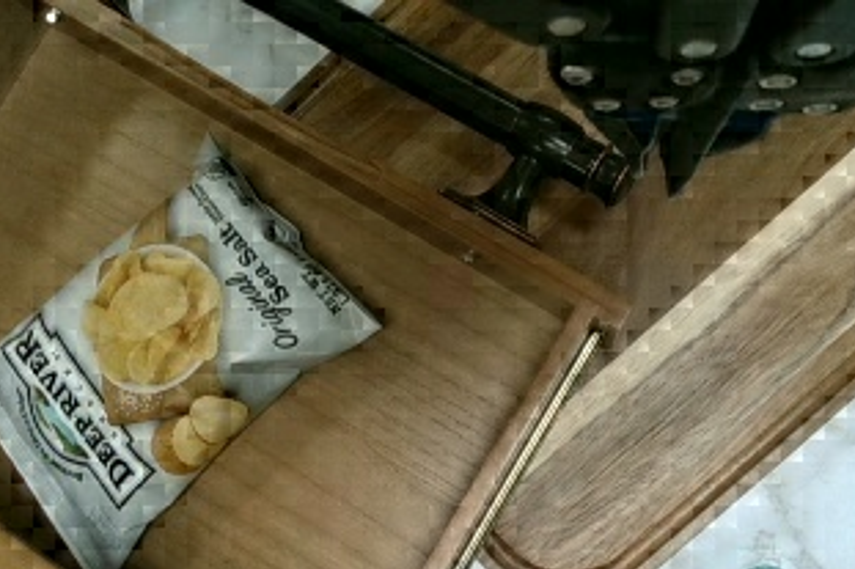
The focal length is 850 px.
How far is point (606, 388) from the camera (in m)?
0.43
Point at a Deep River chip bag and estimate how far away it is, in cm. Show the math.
Pixel: (130, 377)
Opposite edges: (27, 482), (296, 235)
Span in pixels = sqrt((296 - 27)^2 + (482 - 235)^2) = 365 px
True span ≈ 18.1 cm
Distance from the camera = focal length * true span / span in pixels = 850 * 18.1 / 365 = 42.2 cm
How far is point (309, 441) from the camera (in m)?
0.43
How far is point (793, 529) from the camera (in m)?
0.43
